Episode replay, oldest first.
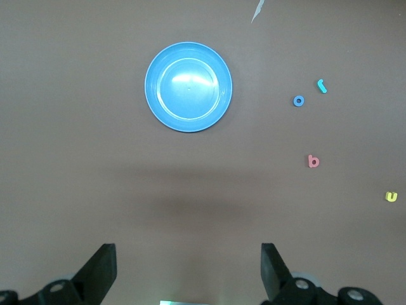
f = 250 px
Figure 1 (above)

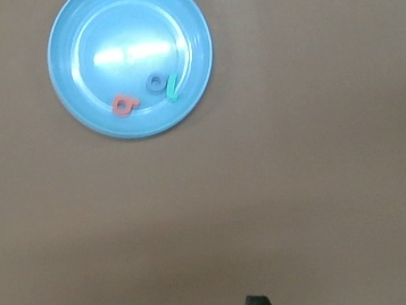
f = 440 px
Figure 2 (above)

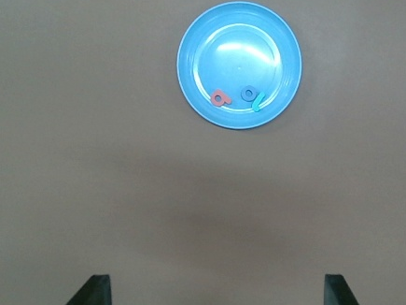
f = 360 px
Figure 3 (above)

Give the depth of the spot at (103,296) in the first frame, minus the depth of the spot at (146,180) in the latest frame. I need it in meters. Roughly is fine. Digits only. -0.51
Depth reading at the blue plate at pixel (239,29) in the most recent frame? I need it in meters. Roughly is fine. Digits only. 0.57
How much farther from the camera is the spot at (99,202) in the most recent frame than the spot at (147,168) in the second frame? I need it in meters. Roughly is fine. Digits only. 0.11
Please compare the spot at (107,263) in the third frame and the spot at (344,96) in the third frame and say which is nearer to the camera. spot at (344,96) in the third frame
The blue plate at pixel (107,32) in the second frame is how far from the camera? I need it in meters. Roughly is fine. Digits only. 0.53
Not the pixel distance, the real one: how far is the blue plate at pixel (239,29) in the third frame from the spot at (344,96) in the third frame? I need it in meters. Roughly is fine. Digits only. 0.20
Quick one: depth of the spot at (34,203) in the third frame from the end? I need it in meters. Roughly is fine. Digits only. 0.62
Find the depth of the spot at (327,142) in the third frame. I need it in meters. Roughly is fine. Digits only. 0.59
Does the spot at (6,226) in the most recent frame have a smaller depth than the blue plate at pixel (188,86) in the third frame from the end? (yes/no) no
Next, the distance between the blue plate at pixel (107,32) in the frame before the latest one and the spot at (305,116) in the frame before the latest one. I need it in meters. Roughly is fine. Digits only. 0.27
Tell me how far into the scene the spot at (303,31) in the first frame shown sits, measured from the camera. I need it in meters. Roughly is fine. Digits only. 0.55
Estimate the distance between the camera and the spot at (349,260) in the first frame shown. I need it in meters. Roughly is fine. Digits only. 0.65
